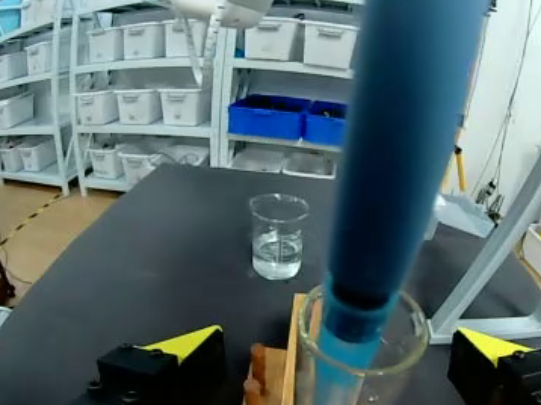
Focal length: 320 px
Has pixel (x=111, y=15) got more than 1 metre of space between it and the camera? (Y/N) Answer: Y.
From the camera, how far is pixel (x=245, y=132)? No need to be exact. Answer: From where the picture was taken, pixel (x=245, y=132) is about 1.7 metres away.
For the log: distance between pixel (x=307, y=9) and pixel (x=111, y=15)? No need to be exact. Answer: distance from pixel (x=307, y=9) to pixel (x=111, y=15) is roughly 1.5 metres
distance camera pixel (x=307, y=9)
No need to be exact. Answer: Relative to the camera, pixel (x=307, y=9) sits at a depth of 1.8 metres.
Need depth of pixel (x=132, y=296) from the camera. No need to be exact. Answer: From the lens, pixel (x=132, y=296) is about 0.3 metres away.
Depth reading at pixel (x=274, y=92)? No need to be exact. Answer: Pixel (x=274, y=92) appears at a camera distance of 2.2 metres.
